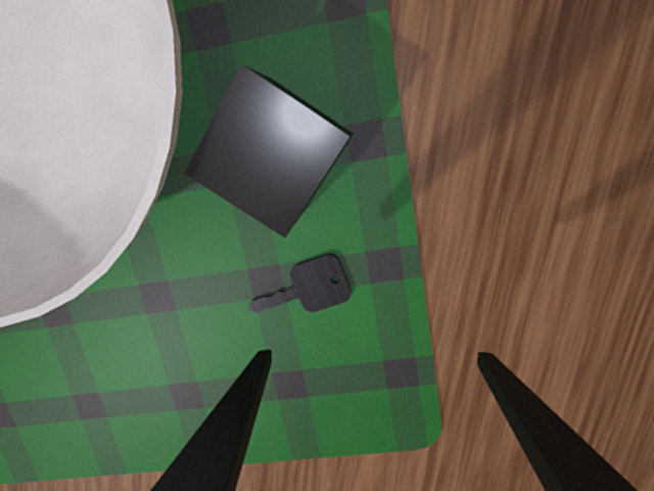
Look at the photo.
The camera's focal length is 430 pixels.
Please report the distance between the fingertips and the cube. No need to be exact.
0.07 metres
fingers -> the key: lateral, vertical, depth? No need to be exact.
left: 0.02 metres; up: 0.00 metres; forward: 0.05 metres
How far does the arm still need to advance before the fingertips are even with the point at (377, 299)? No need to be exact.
0.05 metres
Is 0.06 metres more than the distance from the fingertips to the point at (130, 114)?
no
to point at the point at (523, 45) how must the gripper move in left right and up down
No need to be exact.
right: 0.05 metres; up: 0.10 metres
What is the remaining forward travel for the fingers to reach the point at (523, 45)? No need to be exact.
0.05 metres
